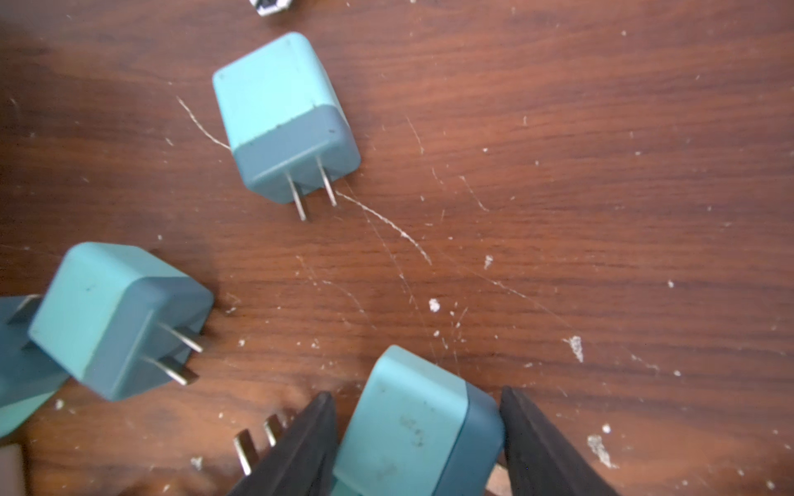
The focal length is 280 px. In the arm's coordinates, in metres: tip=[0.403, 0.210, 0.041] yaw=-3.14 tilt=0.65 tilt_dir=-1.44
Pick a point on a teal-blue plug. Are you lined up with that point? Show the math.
Teal-blue plug: at (416, 429)
Going straight down, the gripper lands at: (411, 408)
Offset right in the picture ≈ 0.003 m
Offset up in the picture ≈ -0.001 m
Picture right, in the arm's axes = (cos(yaw), sin(yaw)) = (cos(-3.14), sin(-3.14)) = (-1.000, -0.002)
Picture up, in the arm's axes = (-sin(yaw), cos(yaw)) = (0.002, -1.000)
Move = offset right * picture right + offset up * picture up = 0.003 * (-1.000, -0.002) + (-0.001) * (0.002, -1.000) = (-0.003, 0.001) m
Target = tip + move = (0.403, 0.210) + (-0.003, 0.001) = (0.400, 0.211) m
Length of the move = sqrt((-0.003)^2 + 0.001^2) = 0.003 m
Lined up (within 0.02 m)? 0.003 < 0.02, so yes
